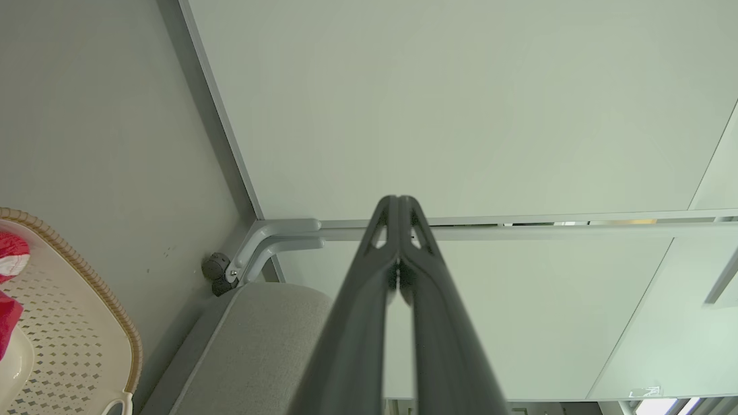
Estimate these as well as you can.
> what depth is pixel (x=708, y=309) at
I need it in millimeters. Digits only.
987
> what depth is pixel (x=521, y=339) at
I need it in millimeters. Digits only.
1175
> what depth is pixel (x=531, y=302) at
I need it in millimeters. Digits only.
1054
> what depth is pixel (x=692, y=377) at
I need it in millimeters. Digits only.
1225
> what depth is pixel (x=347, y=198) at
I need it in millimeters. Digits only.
884
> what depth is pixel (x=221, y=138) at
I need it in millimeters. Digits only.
880
